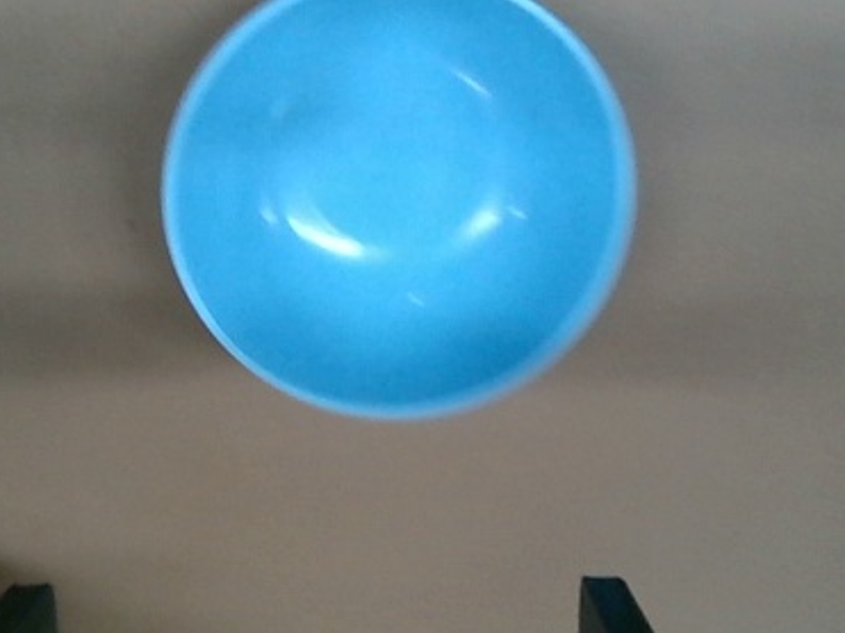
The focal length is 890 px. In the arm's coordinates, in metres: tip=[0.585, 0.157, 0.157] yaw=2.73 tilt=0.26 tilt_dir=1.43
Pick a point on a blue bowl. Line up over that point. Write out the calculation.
Blue bowl: at (399, 165)
Where the gripper would land: (316, 325)
Offset right in the picture ~ 0.029 m
Offset up in the picture ~ 0.046 m
Picture right, in the arm's axes = (cos(yaw), sin(yaw)) = (cos(2.73), sin(2.73)) = (-0.916, 0.400)
Picture up, in the arm's axes = (-sin(yaw), cos(yaw)) = (-0.400, -0.916)
Move = offset right * picture right + offset up * picture up = 0.029 * (-0.916, 0.400) + 0.046 * (-0.400, -0.916) = (-0.045, -0.031) m
New position = tip + move = (0.585, 0.157) + (-0.045, -0.031) = (0.540, 0.126) m
Distance to move = sqrt((-0.045)**2 + (-0.031)**2) = 0.055 m
Already lined up (within 0.02 m)? 0.055 >= 0.02, so no
